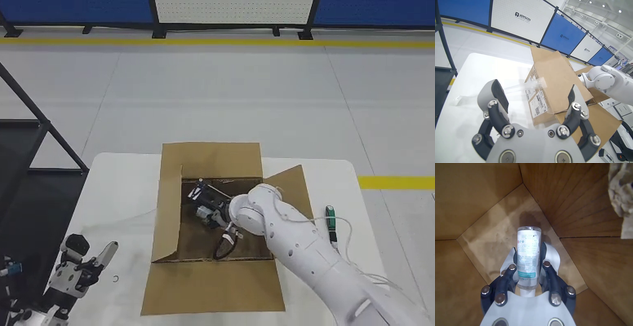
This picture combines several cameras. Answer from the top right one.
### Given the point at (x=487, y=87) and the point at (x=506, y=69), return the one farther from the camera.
point at (x=506, y=69)

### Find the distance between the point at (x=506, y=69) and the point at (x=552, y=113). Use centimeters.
37.7

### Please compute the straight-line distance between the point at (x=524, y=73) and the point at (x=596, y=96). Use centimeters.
43.6

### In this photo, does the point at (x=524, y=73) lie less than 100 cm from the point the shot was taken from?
yes

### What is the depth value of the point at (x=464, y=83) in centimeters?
31.0

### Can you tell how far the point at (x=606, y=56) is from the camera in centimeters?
347.2

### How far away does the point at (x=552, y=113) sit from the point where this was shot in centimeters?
22.7

